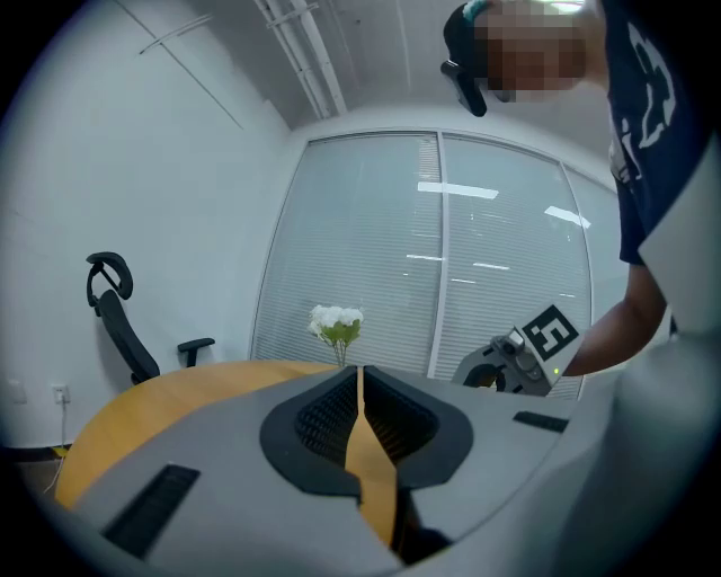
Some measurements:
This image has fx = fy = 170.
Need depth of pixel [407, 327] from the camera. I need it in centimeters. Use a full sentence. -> The camera sees pixel [407, 327] at a depth of 83.2 centimeters.
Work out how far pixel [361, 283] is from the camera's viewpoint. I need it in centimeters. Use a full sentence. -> The distance between the camera and pixel [361, 283] comes out to 92.3 centimeters.
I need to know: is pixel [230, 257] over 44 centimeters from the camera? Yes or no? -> yes
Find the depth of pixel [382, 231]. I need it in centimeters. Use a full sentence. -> The camera is separated from pixel [382, 231] by 94.4 centimeters.
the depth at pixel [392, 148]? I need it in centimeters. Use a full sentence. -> Seen from the camera, pixel [392, 148] lies at a depth of 103.3 centimeters.
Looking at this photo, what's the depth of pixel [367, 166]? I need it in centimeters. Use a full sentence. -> Seen from the camera, pixel [367, 166] lies at a depth of 104.6 centimeters.
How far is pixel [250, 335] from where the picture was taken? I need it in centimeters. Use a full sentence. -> The z-distance from the camera to pixel [250, 335] is 102.0 centimeters.
